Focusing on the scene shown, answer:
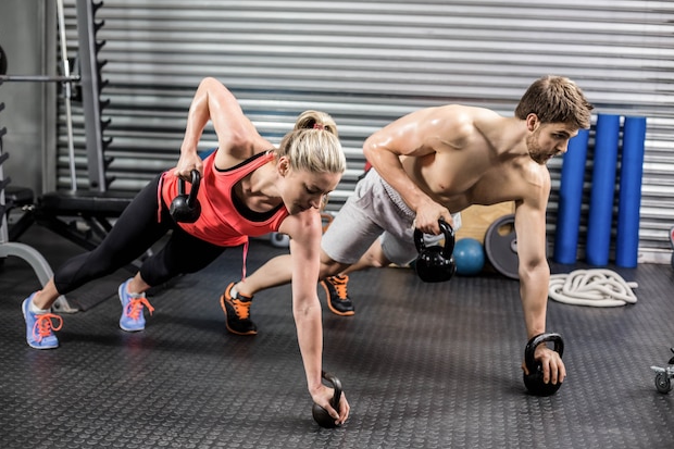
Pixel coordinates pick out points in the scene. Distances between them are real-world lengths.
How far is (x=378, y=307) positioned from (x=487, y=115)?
145 cm

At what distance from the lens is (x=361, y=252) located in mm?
3121

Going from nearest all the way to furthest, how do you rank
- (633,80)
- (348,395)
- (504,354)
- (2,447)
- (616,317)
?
(2,447) < (348,395) < (504,354) < (616,317) < (633,80)

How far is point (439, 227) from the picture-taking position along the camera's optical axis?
247 centimetres

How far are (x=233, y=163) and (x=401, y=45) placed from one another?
3.01 m

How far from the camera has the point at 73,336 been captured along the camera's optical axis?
10.6 ft

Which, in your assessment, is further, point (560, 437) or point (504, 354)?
point (504, 354)

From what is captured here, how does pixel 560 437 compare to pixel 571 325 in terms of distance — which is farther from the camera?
pixel 571 325

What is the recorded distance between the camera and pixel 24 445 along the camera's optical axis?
7.25 ft

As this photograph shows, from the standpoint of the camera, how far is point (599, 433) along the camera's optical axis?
2409 mm

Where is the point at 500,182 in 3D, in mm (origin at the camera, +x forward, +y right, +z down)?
(2716, 547, -142)

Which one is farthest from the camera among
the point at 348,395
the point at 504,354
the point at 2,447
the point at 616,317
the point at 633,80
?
the point at 633,80

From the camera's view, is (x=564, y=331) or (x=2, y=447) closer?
(x=2, y=447)

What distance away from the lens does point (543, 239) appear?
8.85 ft

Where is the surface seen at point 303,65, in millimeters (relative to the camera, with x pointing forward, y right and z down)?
(5426, -222, -1061)

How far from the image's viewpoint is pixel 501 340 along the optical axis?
11.0 ft

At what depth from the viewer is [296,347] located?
3.19m

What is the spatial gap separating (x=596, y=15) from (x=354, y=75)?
62.3 inches

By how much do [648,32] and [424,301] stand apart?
8.20 feet

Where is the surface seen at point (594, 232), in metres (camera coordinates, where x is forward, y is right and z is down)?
(5.11, 1.62, 0.05)

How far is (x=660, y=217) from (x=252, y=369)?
3.46m

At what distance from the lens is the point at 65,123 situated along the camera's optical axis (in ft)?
18.5

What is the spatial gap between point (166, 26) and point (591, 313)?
3.34m
